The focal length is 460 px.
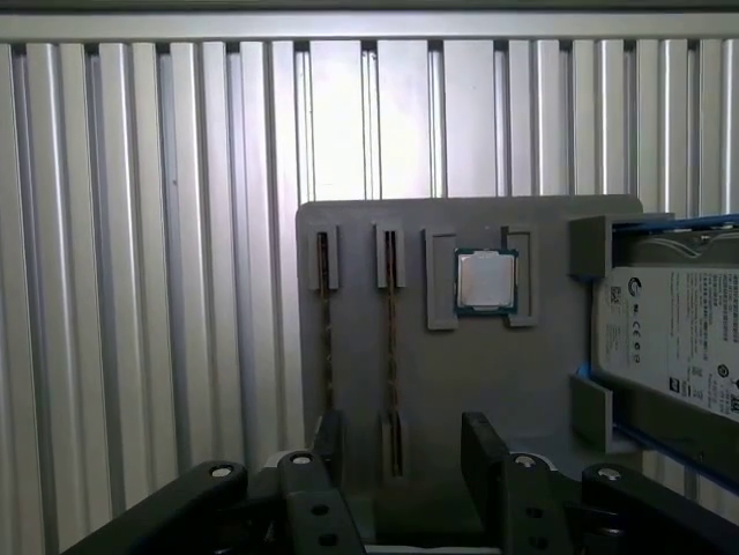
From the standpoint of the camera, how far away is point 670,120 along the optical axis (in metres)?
0.274

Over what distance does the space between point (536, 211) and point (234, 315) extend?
186 mm

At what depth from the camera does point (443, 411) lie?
10.56 inches

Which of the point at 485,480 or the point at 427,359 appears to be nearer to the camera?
the point at 485,480

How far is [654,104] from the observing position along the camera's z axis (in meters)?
0.273

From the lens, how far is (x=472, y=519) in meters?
0.271

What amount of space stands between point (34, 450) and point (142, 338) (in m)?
0.093

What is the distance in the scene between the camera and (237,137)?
262mm

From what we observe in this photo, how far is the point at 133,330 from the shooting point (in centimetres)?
26.5

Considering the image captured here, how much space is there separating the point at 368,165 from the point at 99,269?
168mm

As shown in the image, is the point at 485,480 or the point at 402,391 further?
the point at 402,391

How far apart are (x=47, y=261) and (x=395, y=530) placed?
0.257 m

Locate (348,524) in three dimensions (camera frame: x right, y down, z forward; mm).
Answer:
(-4, 44, 83)

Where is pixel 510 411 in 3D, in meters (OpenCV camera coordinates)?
(0.083, 0.076, 0.270)

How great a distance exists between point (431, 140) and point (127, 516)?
0.779 ft

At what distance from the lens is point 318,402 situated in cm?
26.6

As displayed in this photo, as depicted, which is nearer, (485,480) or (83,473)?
(485,480)

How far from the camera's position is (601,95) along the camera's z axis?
272 millimetres

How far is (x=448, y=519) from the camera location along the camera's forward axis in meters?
0.271

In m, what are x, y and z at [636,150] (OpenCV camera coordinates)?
(0.162, -0.080, 0.274)

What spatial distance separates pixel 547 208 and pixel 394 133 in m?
0.099
